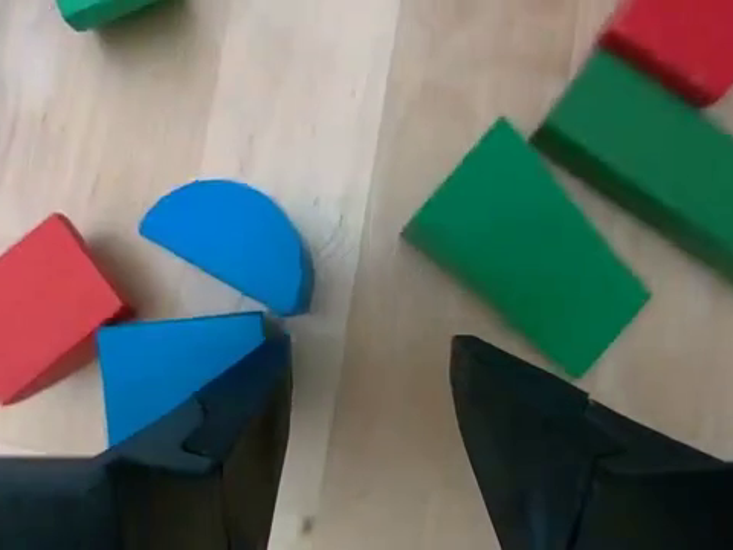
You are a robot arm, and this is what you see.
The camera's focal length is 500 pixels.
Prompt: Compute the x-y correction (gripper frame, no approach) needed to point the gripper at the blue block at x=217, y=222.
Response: 3.3 cm left / 3.1 cm up

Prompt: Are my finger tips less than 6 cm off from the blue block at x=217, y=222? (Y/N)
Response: Y

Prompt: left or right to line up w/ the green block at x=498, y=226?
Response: right

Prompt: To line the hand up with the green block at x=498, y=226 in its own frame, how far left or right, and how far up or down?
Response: 2.8 cm right / 2.9 cm up

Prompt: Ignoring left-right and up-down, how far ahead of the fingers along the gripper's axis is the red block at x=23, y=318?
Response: 0.7 cm

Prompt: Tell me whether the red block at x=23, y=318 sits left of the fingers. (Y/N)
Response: Y

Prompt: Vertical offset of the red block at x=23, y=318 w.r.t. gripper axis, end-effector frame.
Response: 0.8 cm up

